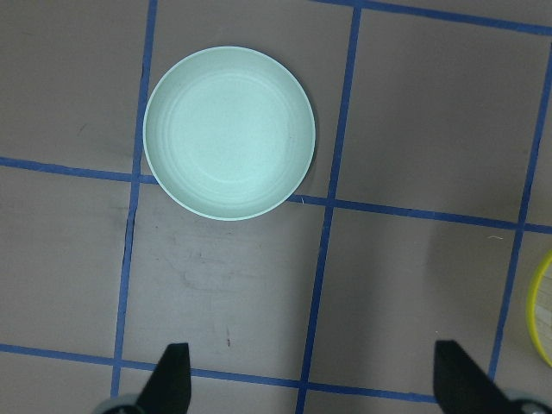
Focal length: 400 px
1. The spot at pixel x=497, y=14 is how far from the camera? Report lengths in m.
That's 0.48 metres.
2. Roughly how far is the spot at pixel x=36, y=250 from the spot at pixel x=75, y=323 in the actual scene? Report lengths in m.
Approximately 0.10 metres.
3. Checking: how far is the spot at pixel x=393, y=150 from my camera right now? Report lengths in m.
Close to 0.49 metres.
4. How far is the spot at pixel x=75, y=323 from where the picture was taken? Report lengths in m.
Approximately 0.51 metres.
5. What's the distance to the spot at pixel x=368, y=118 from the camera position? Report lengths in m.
Depth: 0.49 metres.
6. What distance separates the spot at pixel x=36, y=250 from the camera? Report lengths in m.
Approximately 0.50 metres.
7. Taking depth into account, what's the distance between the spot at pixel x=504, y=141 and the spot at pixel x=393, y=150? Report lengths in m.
roughly 0.14 metres
